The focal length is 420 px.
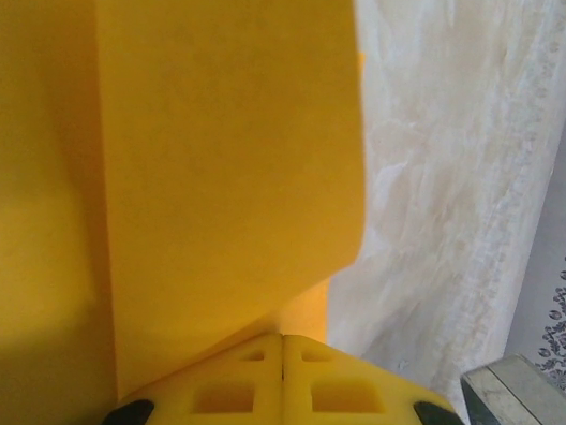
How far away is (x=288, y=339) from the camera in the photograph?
8.8 centimetres

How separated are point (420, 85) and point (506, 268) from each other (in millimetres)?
325

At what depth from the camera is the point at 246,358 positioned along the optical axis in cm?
8.0

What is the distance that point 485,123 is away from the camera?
20.4 cm

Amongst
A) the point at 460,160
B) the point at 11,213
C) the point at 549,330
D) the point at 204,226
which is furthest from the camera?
the point at 549,330

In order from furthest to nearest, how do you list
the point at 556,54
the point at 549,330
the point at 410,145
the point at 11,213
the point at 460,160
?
the point at 549,330, the point at 556,54, the point at 460,160, the point at 410,145, the point at 11,213

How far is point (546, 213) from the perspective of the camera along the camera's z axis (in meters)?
0.573

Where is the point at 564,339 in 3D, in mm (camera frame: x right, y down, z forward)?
(389, 176, 585)

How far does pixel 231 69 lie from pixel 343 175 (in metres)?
0.041

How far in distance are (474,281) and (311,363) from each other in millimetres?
238

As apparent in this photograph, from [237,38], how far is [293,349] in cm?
5.8

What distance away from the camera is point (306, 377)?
72mm

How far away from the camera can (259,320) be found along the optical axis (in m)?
0.088

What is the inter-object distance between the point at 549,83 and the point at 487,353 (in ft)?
0.872

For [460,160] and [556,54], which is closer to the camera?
[460,160]

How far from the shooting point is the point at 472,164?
0.669 ft

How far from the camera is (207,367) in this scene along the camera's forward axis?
2.97 inches

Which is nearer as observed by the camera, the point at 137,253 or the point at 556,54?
the point at 137,253

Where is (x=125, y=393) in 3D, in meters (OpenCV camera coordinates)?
(-0.025, 0.029, 0.067)

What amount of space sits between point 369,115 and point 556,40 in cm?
29.8

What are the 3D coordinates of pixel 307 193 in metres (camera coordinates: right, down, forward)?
(0.005, -0.004, 0.088)

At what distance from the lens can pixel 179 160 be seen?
63 millimetres

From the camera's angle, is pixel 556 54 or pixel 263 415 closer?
pixel 263 415
